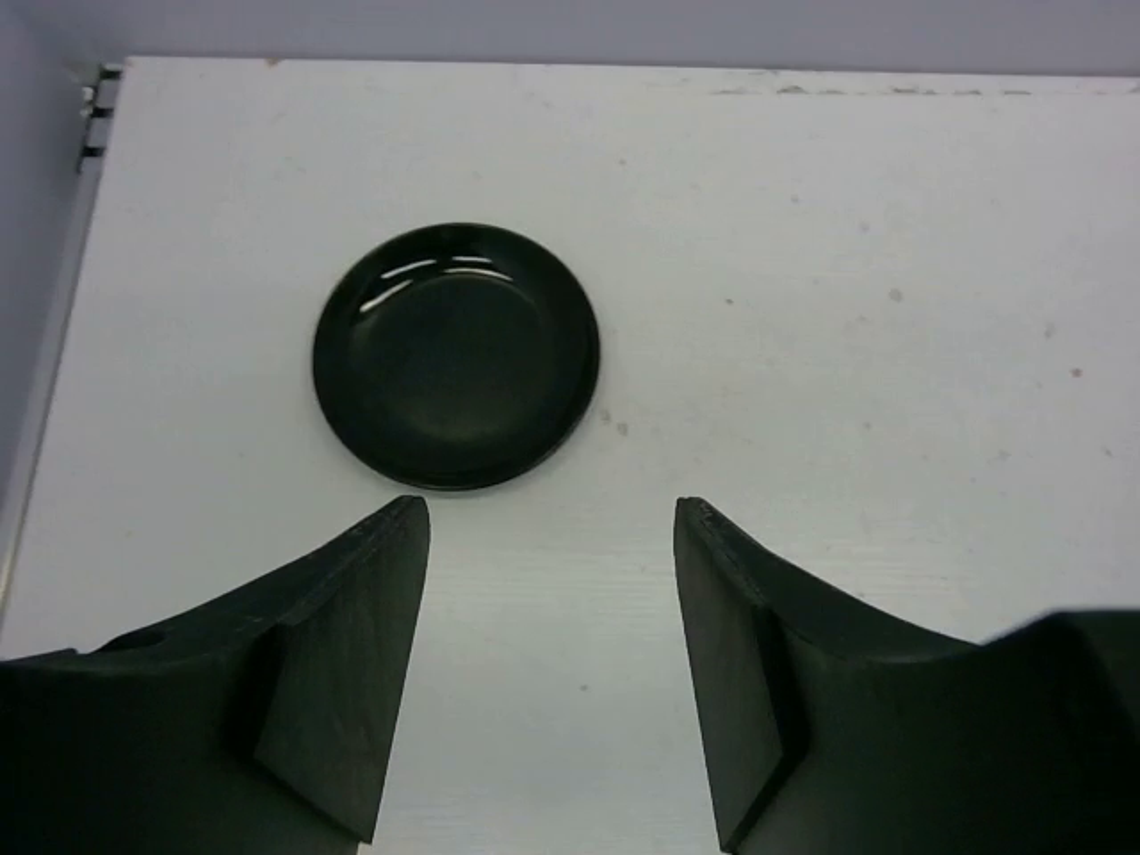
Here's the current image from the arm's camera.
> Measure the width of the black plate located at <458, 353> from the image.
14.9 centimeters
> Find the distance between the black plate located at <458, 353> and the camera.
37.2 centimeters
